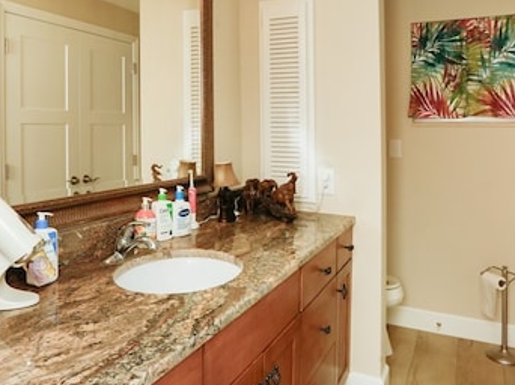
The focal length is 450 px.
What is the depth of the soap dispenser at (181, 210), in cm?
174.1
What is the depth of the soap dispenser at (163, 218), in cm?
166.9
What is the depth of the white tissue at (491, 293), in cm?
271.9
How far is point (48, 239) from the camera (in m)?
1.181
